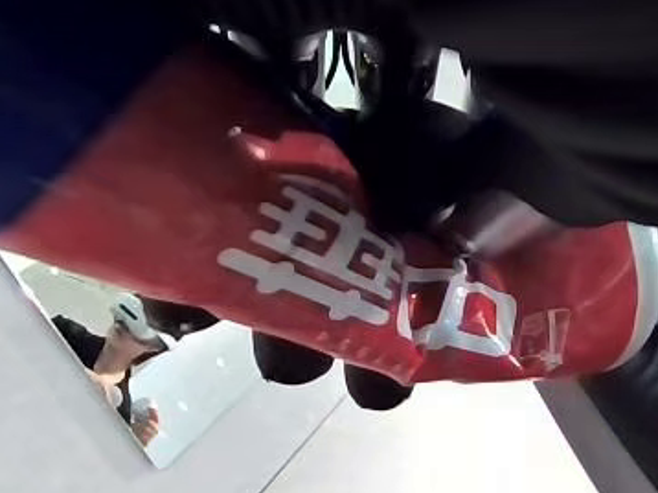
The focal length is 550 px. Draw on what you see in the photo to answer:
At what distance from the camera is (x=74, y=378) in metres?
0.61

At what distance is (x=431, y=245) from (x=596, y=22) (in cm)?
5.3

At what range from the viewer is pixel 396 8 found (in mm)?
70

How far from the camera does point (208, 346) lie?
0.75 metres

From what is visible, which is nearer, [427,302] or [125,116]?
[125,116]

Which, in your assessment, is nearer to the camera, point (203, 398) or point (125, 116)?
point (125, 116)

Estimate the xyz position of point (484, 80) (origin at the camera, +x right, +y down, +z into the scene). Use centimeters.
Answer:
(2.0, -2.1, 7.0)

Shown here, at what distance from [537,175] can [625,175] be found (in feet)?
0.06

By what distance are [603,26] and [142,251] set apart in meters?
0.06

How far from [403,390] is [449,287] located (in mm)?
31

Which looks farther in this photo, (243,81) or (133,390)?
(133,390)

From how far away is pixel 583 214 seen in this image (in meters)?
0.09

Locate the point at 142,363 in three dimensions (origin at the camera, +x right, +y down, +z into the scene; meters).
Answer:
(-0.220, 0.140, 0.668)

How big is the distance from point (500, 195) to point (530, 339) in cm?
3.9

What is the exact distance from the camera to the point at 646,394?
0.511ft

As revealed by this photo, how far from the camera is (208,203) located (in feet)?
0.25

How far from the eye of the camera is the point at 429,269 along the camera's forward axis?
9.9 centimetres

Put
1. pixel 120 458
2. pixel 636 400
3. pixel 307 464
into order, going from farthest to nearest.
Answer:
1. pixel 307 464
2. pixel 120 458
3. pixel 636 400

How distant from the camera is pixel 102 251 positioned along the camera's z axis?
0.245 ft

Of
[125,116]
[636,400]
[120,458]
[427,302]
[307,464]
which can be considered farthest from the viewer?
[307,464]

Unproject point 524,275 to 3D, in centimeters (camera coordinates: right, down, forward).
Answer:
(4.1, 0.6, 11.1)

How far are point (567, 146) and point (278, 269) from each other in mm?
43

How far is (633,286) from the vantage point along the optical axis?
12.1 centimetres
